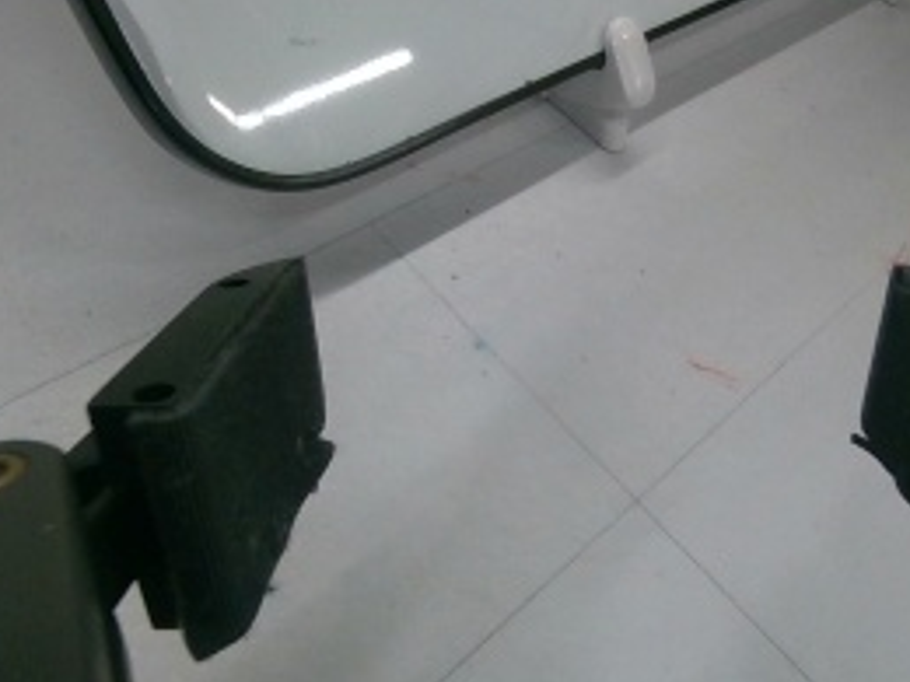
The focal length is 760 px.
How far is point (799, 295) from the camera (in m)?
0.206
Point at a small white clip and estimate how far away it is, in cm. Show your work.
Location: (603, 92)
Edge pixels: (579, 128), (645, 50)
Size in pixels = √((645 - 579)² + (128 - 50)²) = 102 px
Real size ≈ 2.9 cm
Depth = focal length × real size / size in pixels = 760 × 2.9 / 102 = 21.6 cm
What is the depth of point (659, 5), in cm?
20.5
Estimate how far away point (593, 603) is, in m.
0.148
